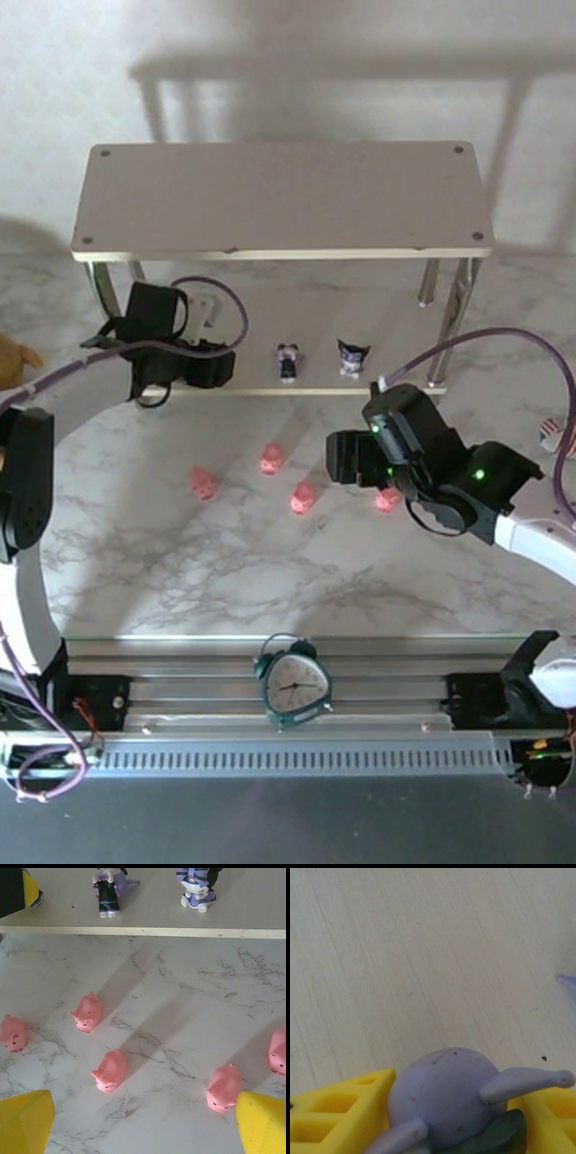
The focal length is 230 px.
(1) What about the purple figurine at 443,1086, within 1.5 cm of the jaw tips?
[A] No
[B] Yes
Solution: [A]
